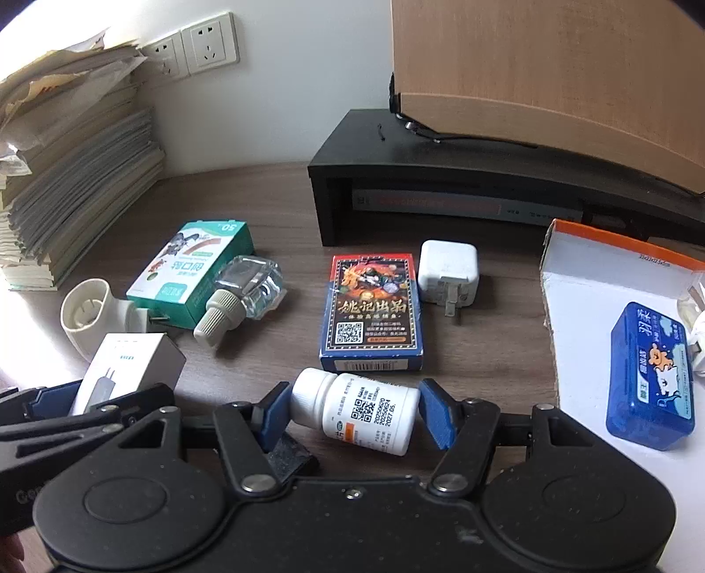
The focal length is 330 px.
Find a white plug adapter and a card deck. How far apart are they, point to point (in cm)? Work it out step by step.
White plug adapter: at (447, 269), depth ≈ 20.9 cm
Card deck: at (372, 309), depth ≈ 20.1 cm
Offset across the image ≈ 5.6 cm
Depth offset = 20.9 − 20.1 = 0.8 cm
Total distance = √(offset across the image² + depth offset²) = √(5.6² + 0.8²) = 5.7 cm
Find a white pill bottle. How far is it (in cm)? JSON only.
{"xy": [361, 410], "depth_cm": 12.4}
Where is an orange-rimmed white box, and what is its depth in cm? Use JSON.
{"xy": [573, 309], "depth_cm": 20.8}
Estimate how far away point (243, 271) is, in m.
0.224
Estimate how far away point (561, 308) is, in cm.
21.0
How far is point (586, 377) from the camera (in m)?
0.170
